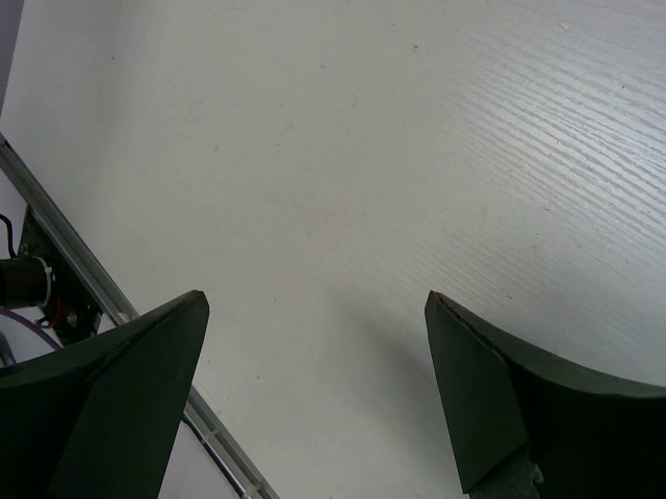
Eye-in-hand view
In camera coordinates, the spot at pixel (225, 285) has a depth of thirty-six centimetres.
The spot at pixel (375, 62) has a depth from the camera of twenty-seven centimetres.
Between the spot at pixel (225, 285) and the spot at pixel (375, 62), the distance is twenty-one centimetres.
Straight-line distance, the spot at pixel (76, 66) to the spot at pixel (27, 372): fifty-four centimetres.
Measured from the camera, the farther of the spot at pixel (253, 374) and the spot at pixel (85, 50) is the spot at pixel (85, 50).
